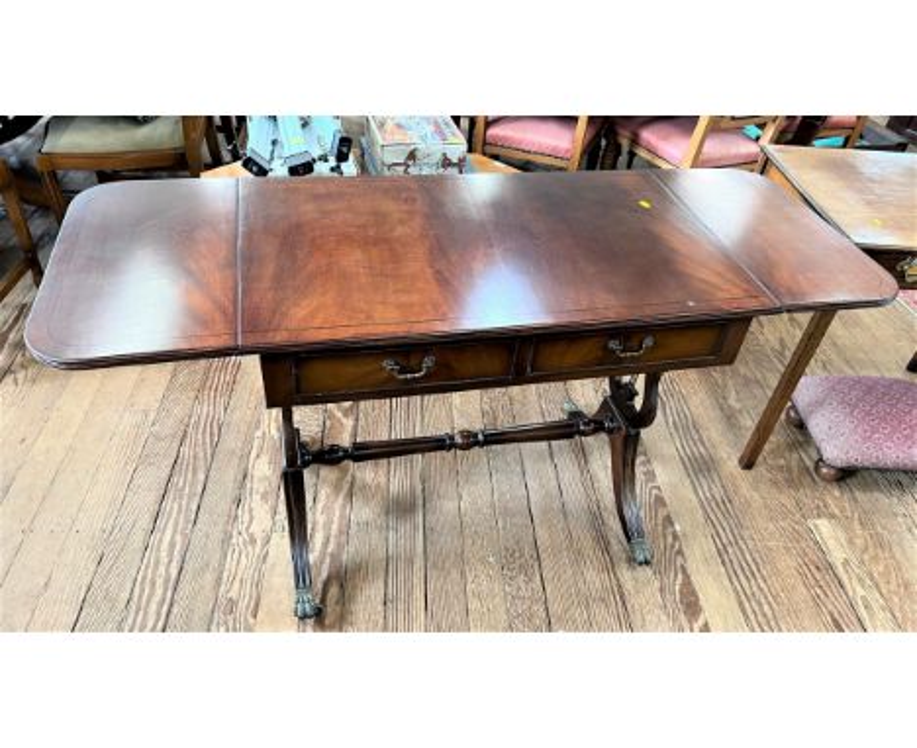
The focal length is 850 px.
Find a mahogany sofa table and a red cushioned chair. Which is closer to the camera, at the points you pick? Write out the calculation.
Mahogany sofa table: at (437, 294), depth ≈ 137.4 cm
Red cushioned chair: at (688, 141), depth ≈ 251.9 cm
Depths: 137.4 < 251.9
Closer: mahogany sofa table
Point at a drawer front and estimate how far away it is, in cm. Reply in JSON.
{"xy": [402, 369], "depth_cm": 138.8}
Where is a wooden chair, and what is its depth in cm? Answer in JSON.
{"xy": [122, 147], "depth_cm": 228.7}
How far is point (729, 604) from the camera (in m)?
1.800
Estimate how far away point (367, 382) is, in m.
1.397
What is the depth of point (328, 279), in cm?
138.5
